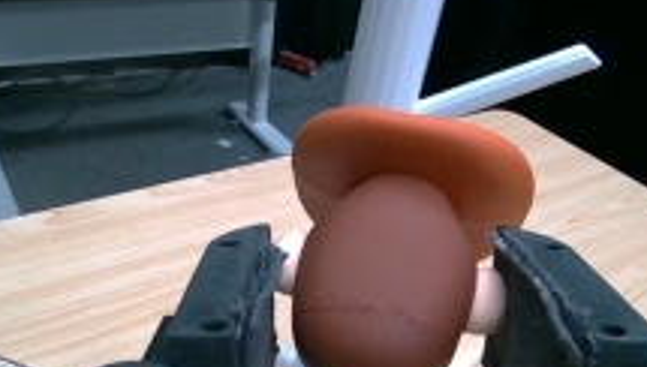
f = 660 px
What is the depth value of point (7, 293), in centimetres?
36.4 cm
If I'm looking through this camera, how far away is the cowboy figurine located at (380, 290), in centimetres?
9.0 cm
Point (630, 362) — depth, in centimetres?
7.1 cm
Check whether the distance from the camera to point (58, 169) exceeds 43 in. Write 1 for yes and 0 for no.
1
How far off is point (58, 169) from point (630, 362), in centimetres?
171.4 cm
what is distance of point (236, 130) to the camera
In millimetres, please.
1944 mm
